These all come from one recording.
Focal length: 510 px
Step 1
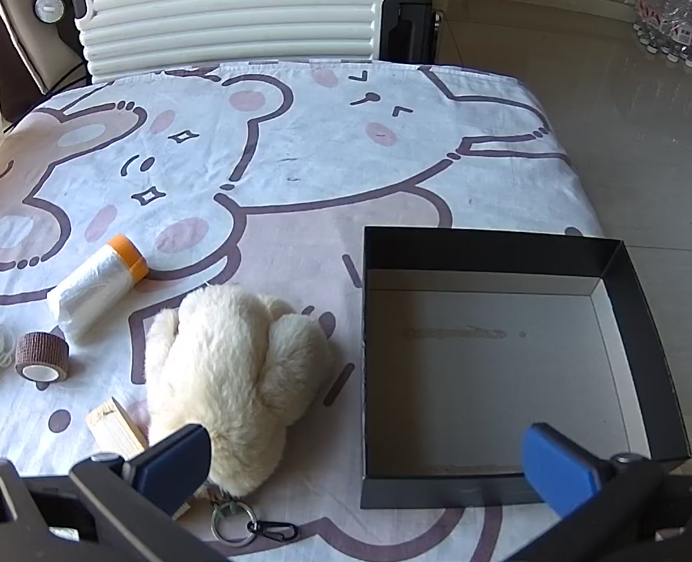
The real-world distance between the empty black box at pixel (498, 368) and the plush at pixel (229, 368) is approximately 8 inches.
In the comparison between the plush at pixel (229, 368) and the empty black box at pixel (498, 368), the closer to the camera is the plush.
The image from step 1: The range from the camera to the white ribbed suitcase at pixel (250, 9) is 23 inches.
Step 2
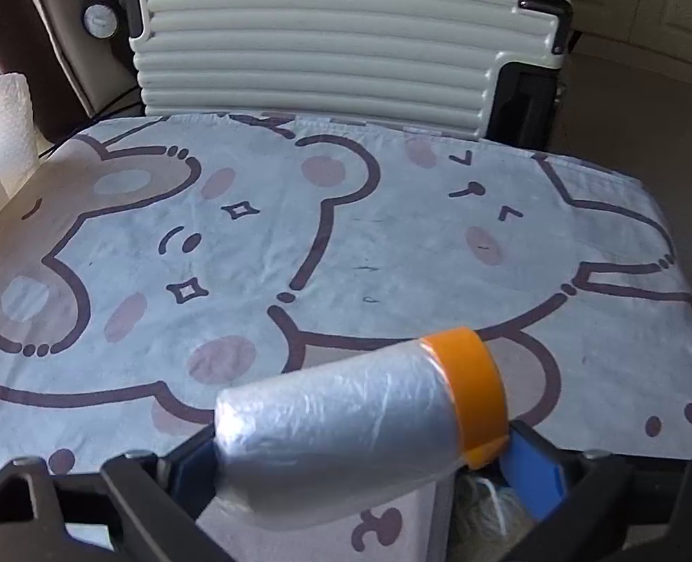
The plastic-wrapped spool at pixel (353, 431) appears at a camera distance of 5 inches.
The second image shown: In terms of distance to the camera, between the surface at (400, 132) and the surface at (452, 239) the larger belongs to the surface at (400, 132).
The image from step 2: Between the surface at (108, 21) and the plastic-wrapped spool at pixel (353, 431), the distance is 23 inches.
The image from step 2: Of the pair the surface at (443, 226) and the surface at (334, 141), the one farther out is the surface at (334, 141).
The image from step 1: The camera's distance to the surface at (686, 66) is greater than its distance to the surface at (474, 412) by 31 inches.
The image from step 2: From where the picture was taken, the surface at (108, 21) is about 20 inches away.
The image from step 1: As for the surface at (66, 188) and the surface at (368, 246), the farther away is the surface at (66, 188).
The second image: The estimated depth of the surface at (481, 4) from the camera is 17 inches.
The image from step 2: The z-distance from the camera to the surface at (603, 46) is 45 inches.
